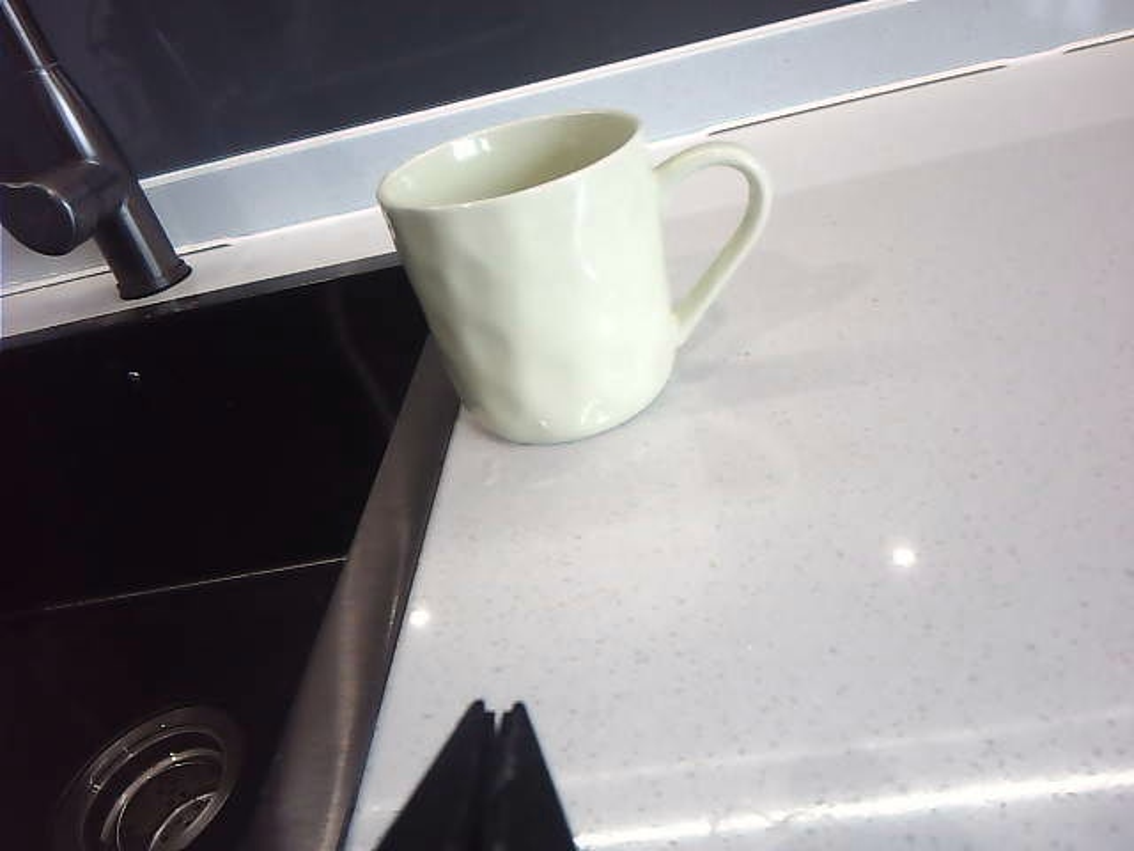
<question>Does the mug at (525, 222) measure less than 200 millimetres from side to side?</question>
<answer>yes</answer>
